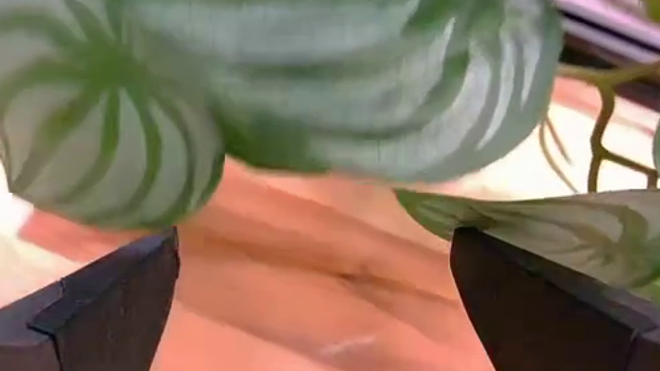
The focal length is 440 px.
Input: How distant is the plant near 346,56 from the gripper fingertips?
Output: 5.5 cm
